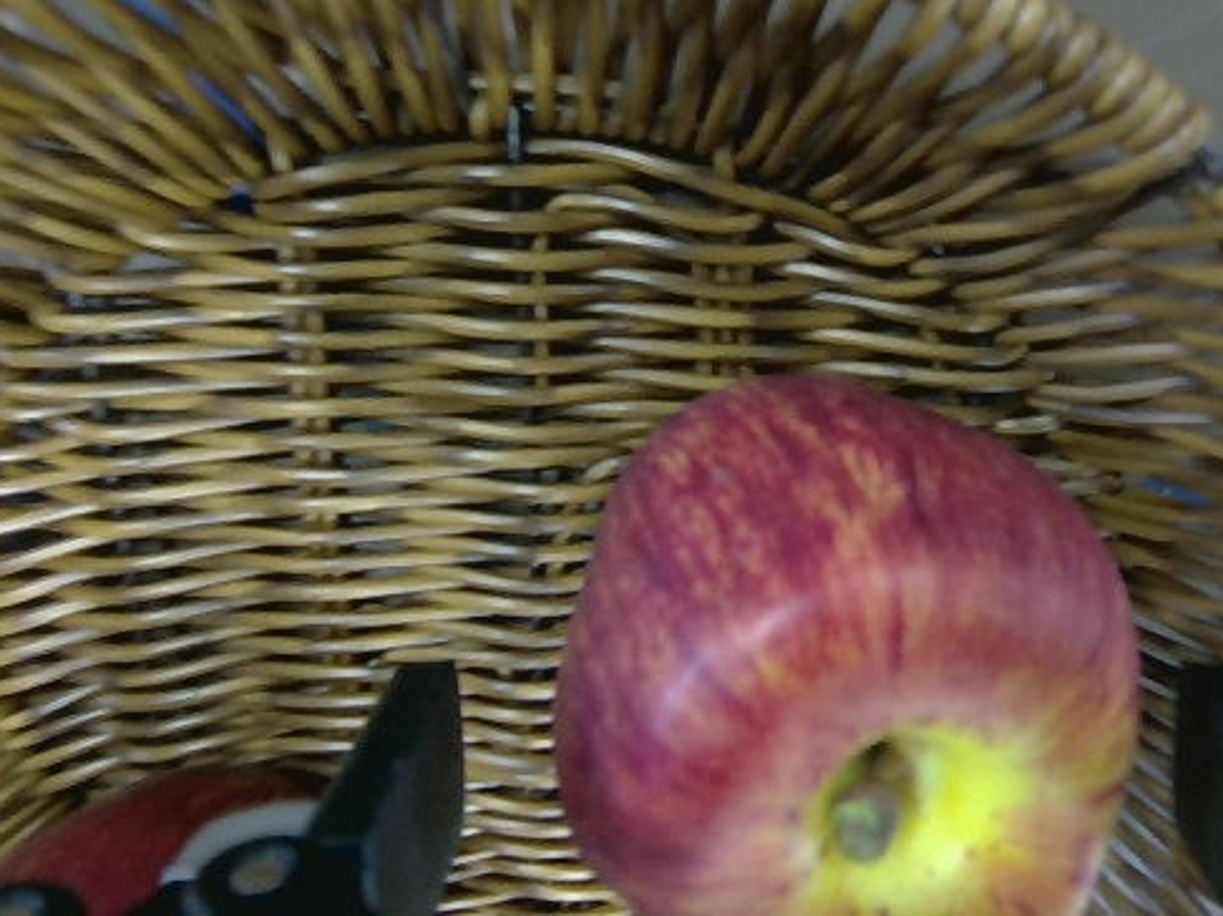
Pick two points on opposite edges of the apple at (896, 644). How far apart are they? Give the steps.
True size ≈ 6.2 cm
Endpoints: (567, 644), (1136, 644)
Size in pixels = 1136 - 567 = 569 px
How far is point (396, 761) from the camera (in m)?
0.123
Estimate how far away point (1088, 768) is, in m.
0.121
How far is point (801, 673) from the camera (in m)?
0.113
